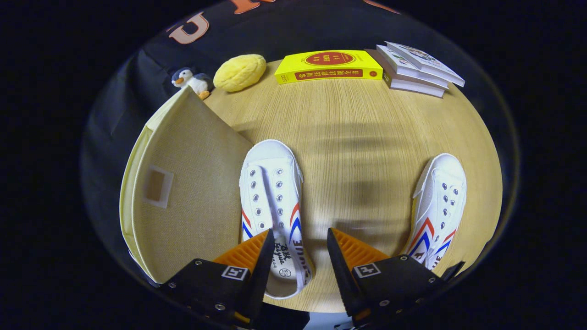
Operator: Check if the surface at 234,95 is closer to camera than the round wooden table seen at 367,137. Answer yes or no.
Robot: no
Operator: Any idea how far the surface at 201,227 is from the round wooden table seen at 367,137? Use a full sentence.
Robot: The surface at 201,227 and the round wooden table seen at 367,137 are 0.255 metres apart.
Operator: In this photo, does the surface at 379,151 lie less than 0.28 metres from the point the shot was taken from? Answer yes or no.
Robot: yes
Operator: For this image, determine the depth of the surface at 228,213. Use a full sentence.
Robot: The distance from the camera to the surface at 228,213 is 0.177 metres.
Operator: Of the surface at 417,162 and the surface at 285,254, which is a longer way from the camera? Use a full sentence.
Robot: Measured from the camera, the farther of the surface at 417,162 and the surface at 285,254 is the surface at 417,162.
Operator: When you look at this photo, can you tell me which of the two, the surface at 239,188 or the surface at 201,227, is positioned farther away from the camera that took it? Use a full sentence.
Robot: Depth comparison of the surface at 239,188 and the surface at 201,227: the farther is the surface at 239,188.
